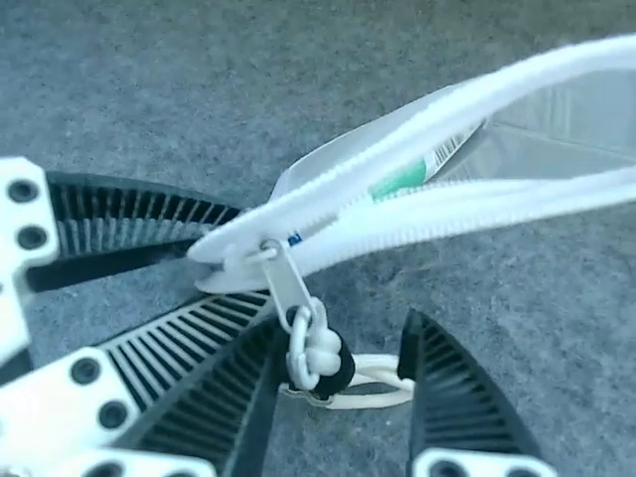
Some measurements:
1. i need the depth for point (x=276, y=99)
Roughly 0.329 metres.
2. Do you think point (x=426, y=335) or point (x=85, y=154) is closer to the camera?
Point (x=426, y=335).
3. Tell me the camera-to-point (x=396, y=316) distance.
Roughly 0.237 metres.
